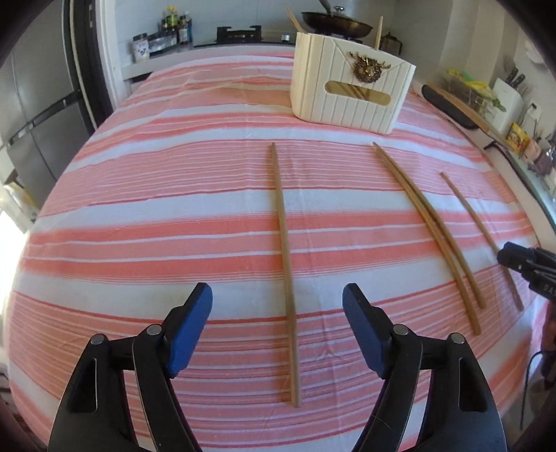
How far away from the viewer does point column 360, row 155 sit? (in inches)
about 9.0 inches
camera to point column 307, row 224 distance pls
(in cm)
about 16.5 centimetres
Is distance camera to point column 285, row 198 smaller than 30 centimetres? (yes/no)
yes
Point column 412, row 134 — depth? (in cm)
about 29.5 centimetres
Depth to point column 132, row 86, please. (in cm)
about 50.2 centimetres
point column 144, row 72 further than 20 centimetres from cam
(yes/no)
yes
